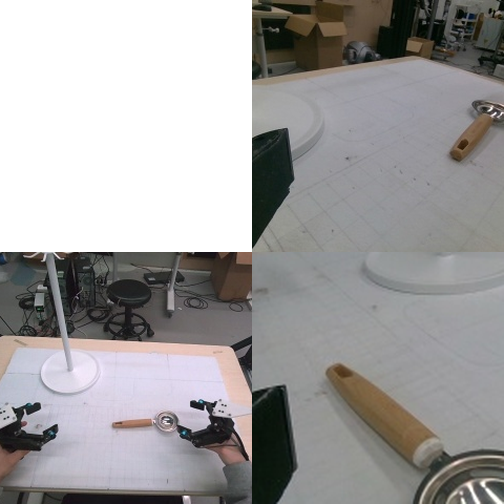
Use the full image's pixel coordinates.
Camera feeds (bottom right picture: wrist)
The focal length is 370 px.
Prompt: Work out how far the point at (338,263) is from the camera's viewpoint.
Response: Approx. 53.0 centimeters

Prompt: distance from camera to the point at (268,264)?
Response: Approx. 55.6 centimeters

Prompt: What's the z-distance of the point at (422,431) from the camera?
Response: Approx. 20.7 centimeters

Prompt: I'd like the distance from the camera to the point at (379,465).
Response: Approx. 21.7 centimeters

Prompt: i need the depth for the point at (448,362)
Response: Approx. 29.4 centimeters

